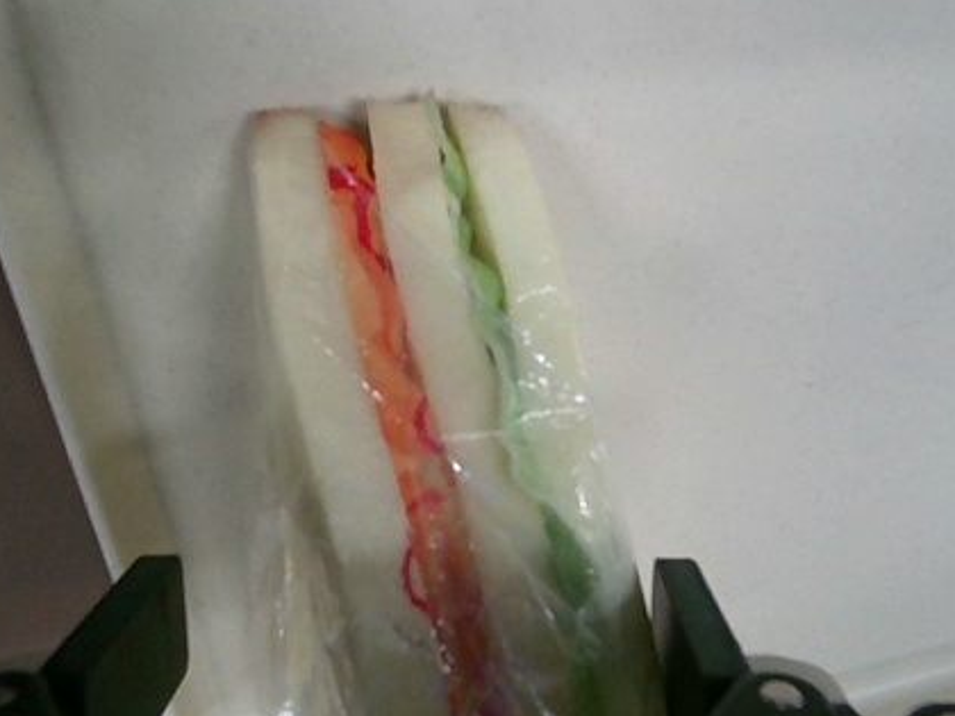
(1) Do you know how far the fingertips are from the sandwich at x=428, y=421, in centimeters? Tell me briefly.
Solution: Roughly 4.5 cm.
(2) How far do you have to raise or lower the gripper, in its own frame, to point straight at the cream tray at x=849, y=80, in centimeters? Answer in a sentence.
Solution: It's 9.3 cm up in the gripper's frame.
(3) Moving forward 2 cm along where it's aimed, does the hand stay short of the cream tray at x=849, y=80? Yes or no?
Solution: Yes.
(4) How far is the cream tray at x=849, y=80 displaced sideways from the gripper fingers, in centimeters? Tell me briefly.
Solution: Should be 8.8 cm to the right.
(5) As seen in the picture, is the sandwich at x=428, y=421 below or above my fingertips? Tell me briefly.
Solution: The sandwich at x=428, y=421 appears above the fingertips in the picture.
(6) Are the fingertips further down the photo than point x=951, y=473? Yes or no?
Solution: Yes.
